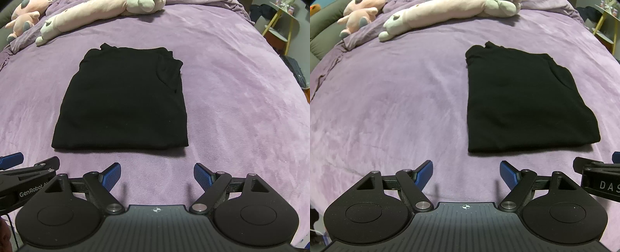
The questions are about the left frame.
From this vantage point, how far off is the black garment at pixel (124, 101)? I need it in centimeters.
22.0
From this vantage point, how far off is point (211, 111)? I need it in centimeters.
23.9
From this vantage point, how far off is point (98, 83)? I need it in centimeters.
24.2
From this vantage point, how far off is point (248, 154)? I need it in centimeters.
19.8
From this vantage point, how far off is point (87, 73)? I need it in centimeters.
26.2
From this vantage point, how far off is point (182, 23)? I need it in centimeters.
42.6
